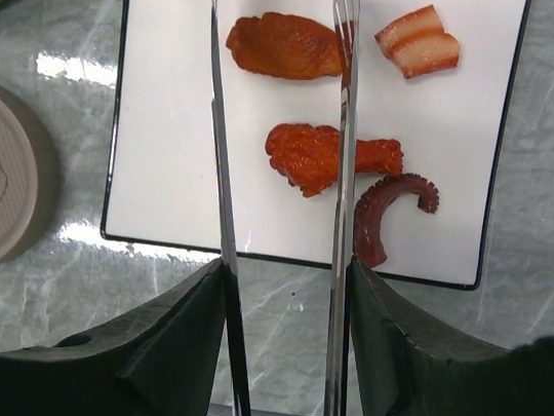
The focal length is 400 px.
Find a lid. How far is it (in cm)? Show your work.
Pixel: (11, 164)
Edge pixels: (12, 95), (12, 257)
Size in pixels = 257 - 95 = 162 px
True size ≈ 9.4 cm
Distance from the camera = focal length · true size / size in pixels = 400 · 9.4 / 162 = 23.2 cm
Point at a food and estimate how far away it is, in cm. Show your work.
Pixel: (276, 44)
Edge pixels: (228, 36), (337, 54)
Size in pixels = √((337 - 228)² + (54 - 36)²) = 110 px
True size ≈ 5.9 cm
Distance from the camera = focal length · true size / size in pixels = 400 · 5.9 / 110 = 21.5 cm
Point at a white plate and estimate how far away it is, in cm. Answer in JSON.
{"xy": [444, 114], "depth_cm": 22.4}
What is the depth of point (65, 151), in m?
0.240
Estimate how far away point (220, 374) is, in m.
0.258
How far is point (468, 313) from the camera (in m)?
0.253
